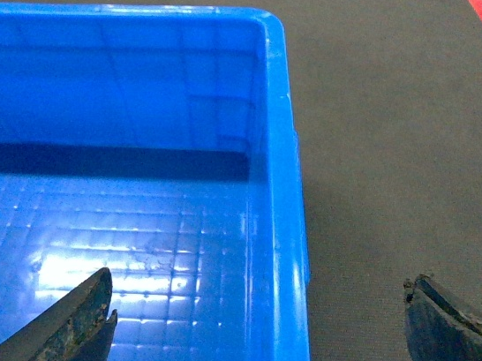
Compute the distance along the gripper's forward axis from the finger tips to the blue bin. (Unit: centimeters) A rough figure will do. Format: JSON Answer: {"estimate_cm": 30}
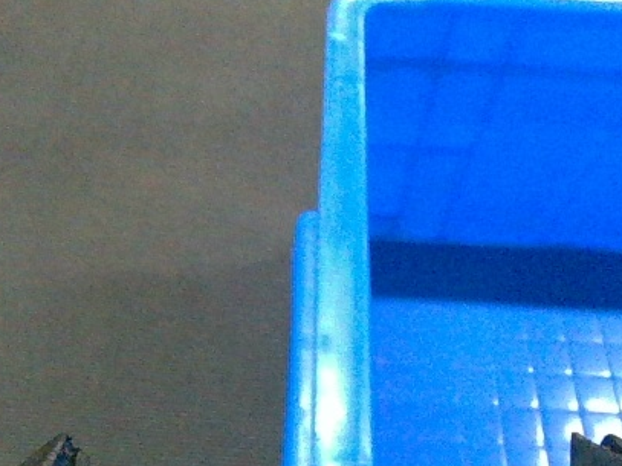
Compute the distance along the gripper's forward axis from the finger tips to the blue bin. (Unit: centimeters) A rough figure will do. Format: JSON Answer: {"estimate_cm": 28}
